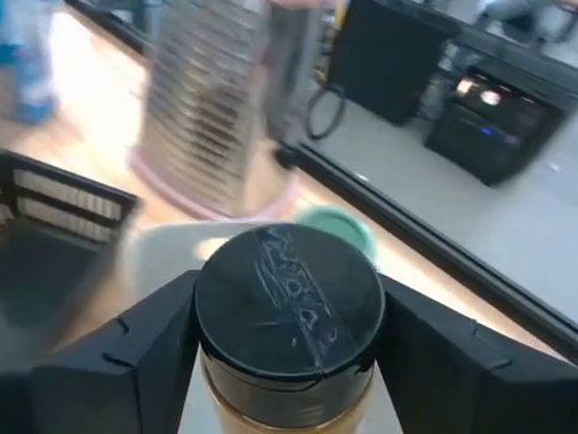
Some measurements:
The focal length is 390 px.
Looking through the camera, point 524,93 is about 77.7 inches away.
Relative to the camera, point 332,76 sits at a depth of 95.2 inches.
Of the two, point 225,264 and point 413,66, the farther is point 413,66.
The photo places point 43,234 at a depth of 10.9 inches.
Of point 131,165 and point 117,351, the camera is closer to point 117,351.
